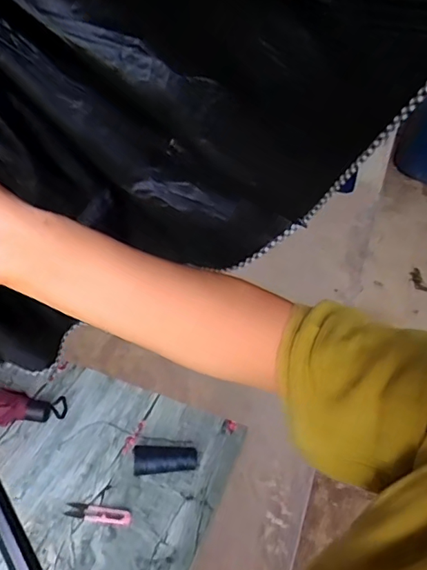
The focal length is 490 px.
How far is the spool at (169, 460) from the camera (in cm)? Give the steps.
Edge pixels: (134, 460), (197, 458)
Physical size ≈ 10.6 cm
Size in the image = √((197 - 134)² + (460 - 458)²) = 63 px
Distance from the camera = focal length · physical size / size in the image = 490 · 10.6 / 63 = 82.4 cm
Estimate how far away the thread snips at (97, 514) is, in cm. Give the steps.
Edge pixels: (64, 511), (131, 521)
Physical size ≈ 10.4 cm
Size in the image = √((131 - 64)² + (521 - 511)²) = 68 px
Distance from the camera = focal length · physical size / size in the image = 490 · 10.4 / 68 = 74.9 cm
